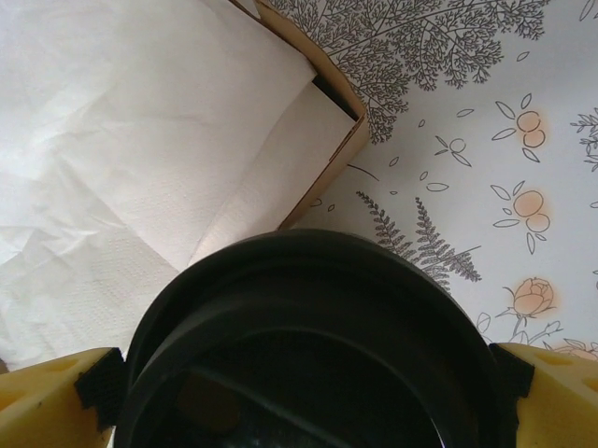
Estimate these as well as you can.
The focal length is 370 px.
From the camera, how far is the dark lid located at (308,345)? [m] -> 0.073
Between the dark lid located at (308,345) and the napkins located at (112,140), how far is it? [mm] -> 133
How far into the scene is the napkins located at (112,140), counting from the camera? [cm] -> 15.7
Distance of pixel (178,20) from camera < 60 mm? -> No.
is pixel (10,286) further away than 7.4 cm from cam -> Yes.
